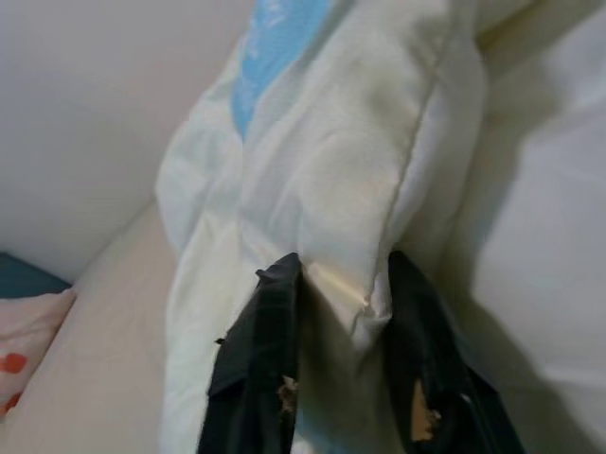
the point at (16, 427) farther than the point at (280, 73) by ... 26.1 inches
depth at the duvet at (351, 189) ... 3.4 inches
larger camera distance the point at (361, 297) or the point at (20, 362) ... the point at (20, 362)
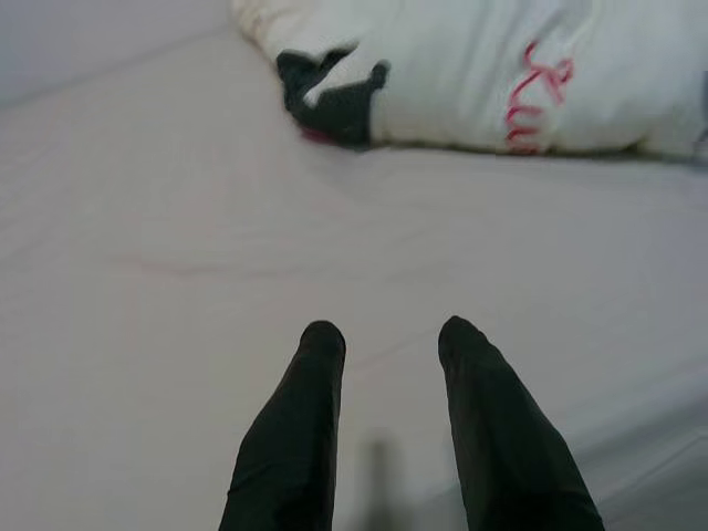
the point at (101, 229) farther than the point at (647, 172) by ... 3.9 inches
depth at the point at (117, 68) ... 31.4 inches
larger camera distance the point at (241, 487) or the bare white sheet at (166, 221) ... the bare white sheet at (166, 221)
